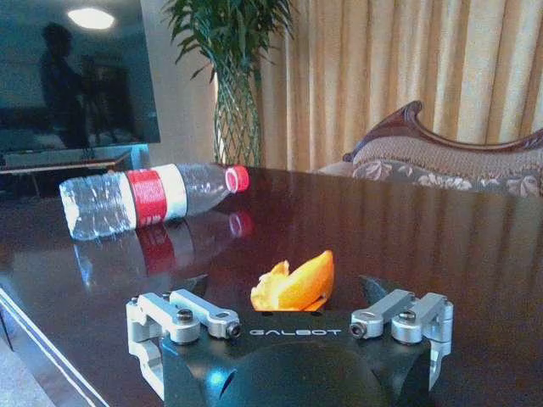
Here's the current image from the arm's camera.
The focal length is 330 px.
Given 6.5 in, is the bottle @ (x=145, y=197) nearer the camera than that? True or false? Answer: false
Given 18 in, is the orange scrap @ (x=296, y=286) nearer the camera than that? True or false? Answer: true
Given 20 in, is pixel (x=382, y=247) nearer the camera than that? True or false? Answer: true
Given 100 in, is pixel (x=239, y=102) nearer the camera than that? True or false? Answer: true
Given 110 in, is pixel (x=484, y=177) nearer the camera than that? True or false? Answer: true
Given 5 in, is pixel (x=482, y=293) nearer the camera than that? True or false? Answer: false
